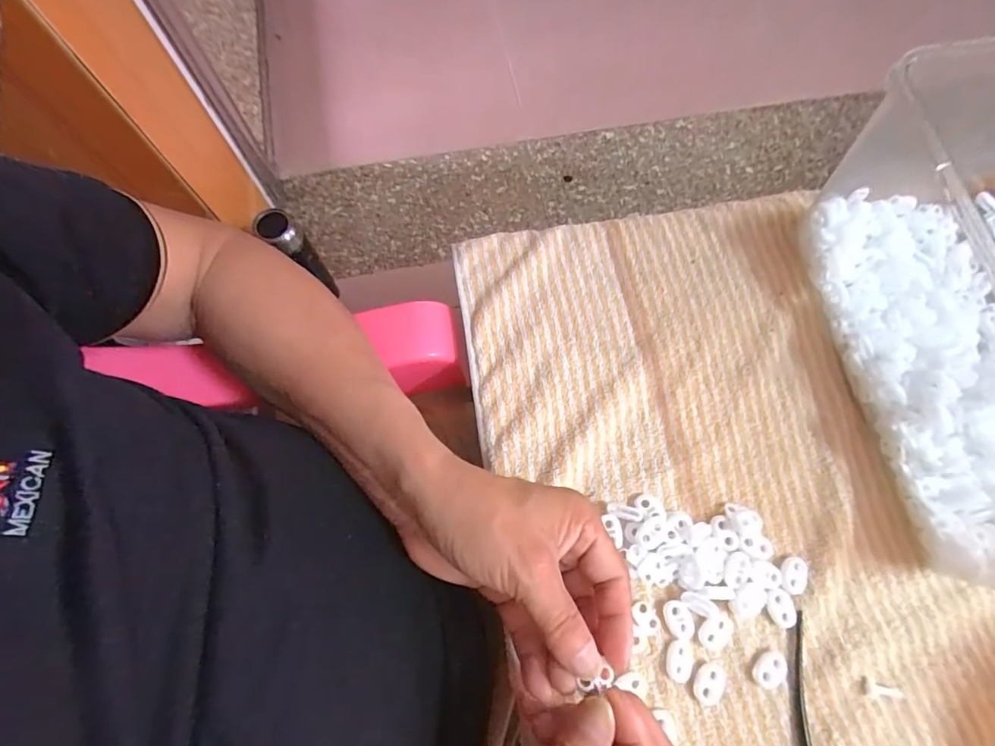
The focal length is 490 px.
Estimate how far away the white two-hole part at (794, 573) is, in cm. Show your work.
Edge pixels: (794, 556), (794, 595)
Physical size ≈ 2.5 cm
Size in pixels = 595 − 556 = 39 px
Depth = focal length × physical size ÷ size in pixels = 490 × 2.5 ÷ 39 = 31.4 cm
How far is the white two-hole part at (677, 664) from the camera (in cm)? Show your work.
Edge pixels: (680, 639), (680, 683)
Physical size ≈ 2.7 cm
Size in pixels = 683 − 639 = 44 px
Depth = focal length × physical size ÷ size in pixels = 490 × 2.7 ÷ 44 = 30.1 cm
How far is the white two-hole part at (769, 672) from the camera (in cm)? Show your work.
Edge pixels: (770, 649), (770, 690)
Physical size ≈ 2.5 cm
Size in pixels = 690 − 649 = 41 px
Depth = focal length × physical size ÷ size in pixels = 490 × 2.5 ÷ 41 = 29.9 cm
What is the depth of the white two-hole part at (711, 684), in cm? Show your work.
Edge pixels: (709, 662), (709, 707)
Physical size ≈ 2.7 cm
Size in pixels = 707 − 662 = 45 px
Depth = focal length × physical size ÷ size in pixels = 490 × 2.7 ÷ 45 = 29.4 cm
